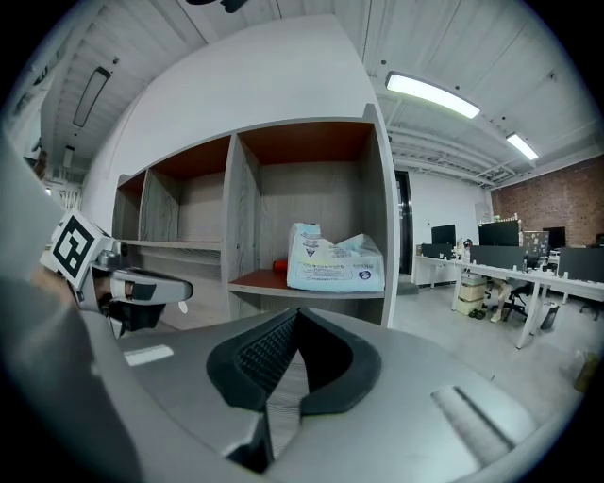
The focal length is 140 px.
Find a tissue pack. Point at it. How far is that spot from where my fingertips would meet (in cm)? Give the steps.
Where the fingertips would meet: at (293, 306), depth ≈ 10.7 cm
Tissue pack: at (332, 262), depth ≈ 19.1 cm
Ahead = object depth − fingertip depth = 19.1 − 10.7 = 8.4 cm
Right of the fingertips ≈ 4.9 cm
Down from the fingertips ≈ -2.2 cm
Total distance = √(ahead² + right² + down²) = √(8.4² + 4.9² + (-2.2)²) = 10.0 cm
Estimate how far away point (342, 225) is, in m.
0.312
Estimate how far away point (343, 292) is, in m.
0.182
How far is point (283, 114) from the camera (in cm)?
33.5
